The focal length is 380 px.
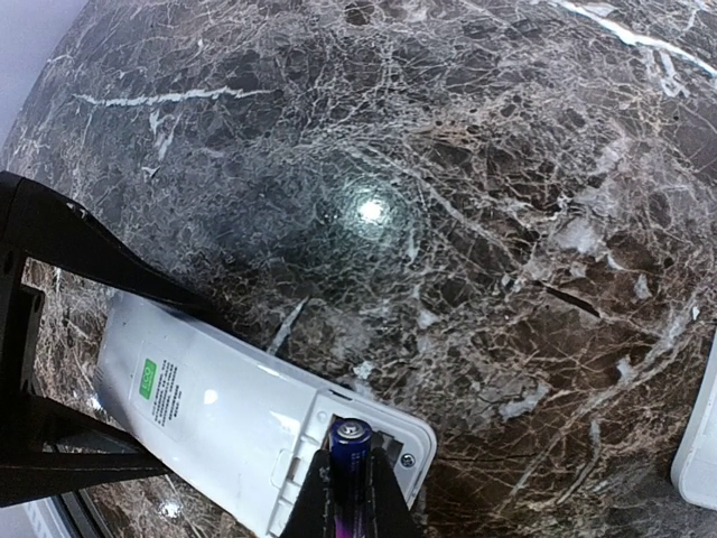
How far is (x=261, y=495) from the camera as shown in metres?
0.102

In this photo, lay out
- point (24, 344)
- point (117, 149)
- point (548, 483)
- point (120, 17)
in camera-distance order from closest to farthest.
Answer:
point (548, 483) → point (24, 344) → point (117, 149) → point (120, 17)

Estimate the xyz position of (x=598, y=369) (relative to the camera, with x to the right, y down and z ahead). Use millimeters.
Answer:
(69, 27, 88)

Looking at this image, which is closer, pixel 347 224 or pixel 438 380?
pixel 438 380

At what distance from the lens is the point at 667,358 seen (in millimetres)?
79

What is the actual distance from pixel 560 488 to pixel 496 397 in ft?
0.112

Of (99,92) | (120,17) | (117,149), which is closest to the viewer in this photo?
(117,149)

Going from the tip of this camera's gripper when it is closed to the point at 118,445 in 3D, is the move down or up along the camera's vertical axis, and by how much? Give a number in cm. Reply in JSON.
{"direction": "down", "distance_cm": 2.2}

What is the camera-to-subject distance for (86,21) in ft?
1.137

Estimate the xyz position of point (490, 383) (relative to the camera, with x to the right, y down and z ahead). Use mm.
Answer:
(40, 32, 99)

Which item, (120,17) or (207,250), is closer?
(207,250)

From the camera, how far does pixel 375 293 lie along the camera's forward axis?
119 millimetres

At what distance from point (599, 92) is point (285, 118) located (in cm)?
12.1

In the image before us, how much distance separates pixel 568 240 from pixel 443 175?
4.4cm

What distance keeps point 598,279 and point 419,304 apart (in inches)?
2.12

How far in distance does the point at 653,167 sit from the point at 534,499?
0.343 feet

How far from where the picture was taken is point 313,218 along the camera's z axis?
134mm

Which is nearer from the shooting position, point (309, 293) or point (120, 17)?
point (309, 293)

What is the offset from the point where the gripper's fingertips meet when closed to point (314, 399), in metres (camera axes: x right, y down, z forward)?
(-0.010, -0.016, 0.009)

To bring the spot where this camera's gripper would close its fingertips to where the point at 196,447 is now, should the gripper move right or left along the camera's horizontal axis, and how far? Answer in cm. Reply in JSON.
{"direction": "left", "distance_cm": 5.1}

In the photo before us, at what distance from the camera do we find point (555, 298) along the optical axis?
0.097m

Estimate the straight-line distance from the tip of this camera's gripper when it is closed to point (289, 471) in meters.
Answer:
0.020

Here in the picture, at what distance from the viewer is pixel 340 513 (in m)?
0.089

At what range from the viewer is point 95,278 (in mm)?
102

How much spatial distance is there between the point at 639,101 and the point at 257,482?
0.570ft

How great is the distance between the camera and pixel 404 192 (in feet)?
0.399

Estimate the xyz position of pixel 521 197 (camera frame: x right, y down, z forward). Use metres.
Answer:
(0.052, -0.022, 0.106)
